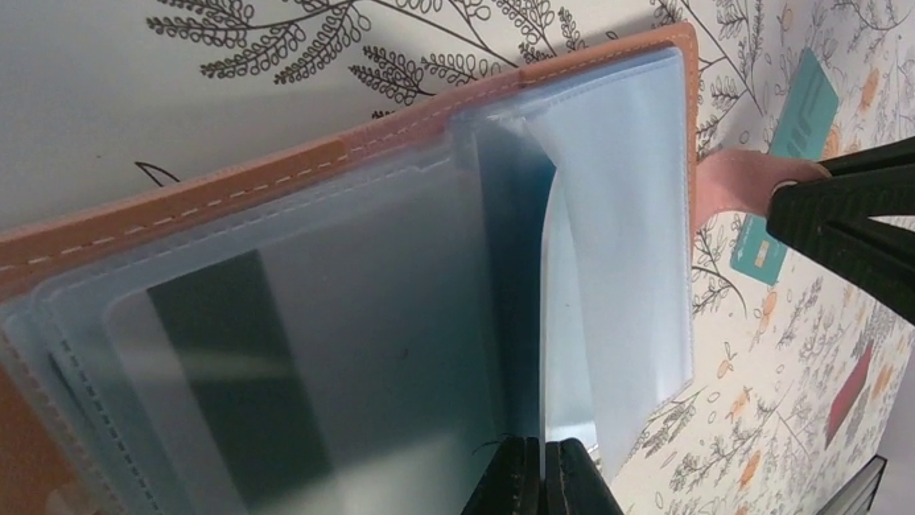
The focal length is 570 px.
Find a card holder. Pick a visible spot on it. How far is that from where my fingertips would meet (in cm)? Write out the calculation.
Where the fingertips would meet: pixel (544, 469), depth ≈ 9.5 cm
Card holder: pixel (276, 369), depth ≈ 8.4 cm
Ahead = object depth − fingertip depth = 8.4 − 9.5 = -1.1 cm
Right of the fingertips ≈ -4.0 cm
Down from the fingertips ≈ -1.9 cm
Straight-line distance = √(ahead² + right² + down²) = √((-1.1)² + (-4.0)² + (-1.9)²) = 4.6 cm
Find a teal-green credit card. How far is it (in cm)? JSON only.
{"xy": [812, 98], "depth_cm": 22.2}
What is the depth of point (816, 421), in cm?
39.2
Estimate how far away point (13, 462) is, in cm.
6.6
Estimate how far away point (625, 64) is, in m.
0.129
